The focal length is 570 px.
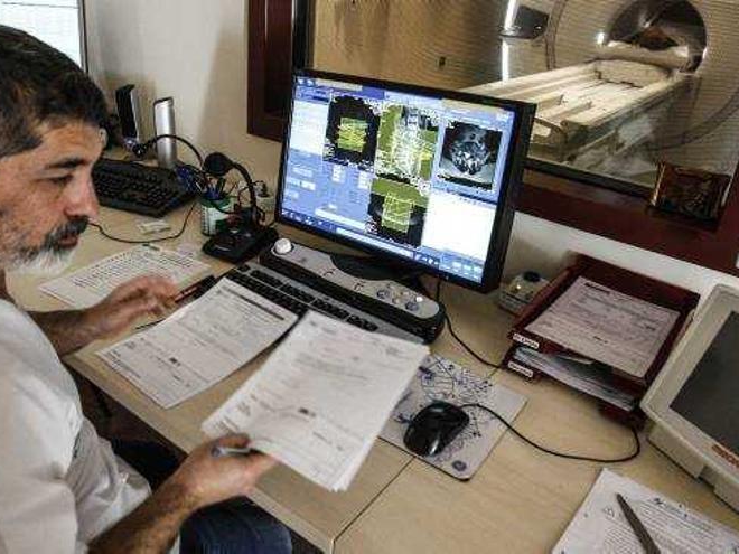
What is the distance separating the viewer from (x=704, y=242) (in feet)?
3.46

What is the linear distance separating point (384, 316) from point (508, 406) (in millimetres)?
278

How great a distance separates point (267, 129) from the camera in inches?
62.6

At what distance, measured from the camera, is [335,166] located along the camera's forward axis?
1.18m

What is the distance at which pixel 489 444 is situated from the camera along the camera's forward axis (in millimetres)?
868

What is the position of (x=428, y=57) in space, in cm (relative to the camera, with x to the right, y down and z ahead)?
(18, -67, 176)

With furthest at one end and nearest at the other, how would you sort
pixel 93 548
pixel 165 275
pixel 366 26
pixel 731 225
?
1. pixel 366 26
2. pixel 165 275
3. pixel 731 225
4. pixel 93 548

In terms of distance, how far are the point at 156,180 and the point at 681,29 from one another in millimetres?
1397

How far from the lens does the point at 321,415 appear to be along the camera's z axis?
0.77 metres

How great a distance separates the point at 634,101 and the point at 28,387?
4.72 ft

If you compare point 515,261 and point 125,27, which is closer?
point 515,261

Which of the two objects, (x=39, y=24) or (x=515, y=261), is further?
(x=39, y=24)

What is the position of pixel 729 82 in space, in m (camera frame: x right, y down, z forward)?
(0.74, -0.40, 1.20)

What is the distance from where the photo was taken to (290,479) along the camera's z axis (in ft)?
2.52

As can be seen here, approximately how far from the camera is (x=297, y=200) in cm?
127

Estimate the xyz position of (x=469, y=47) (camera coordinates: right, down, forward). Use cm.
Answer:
(29, -67, 167)

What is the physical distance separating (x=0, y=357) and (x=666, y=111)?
4.59ft

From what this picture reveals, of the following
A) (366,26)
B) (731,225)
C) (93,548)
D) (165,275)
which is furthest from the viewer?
(366,26)

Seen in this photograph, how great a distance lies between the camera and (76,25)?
177 cm

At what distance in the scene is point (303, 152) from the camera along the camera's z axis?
48.0 inches

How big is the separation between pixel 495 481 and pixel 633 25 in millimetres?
1180

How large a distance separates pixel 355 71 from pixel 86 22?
3.05ft

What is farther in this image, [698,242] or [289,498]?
[698,242]
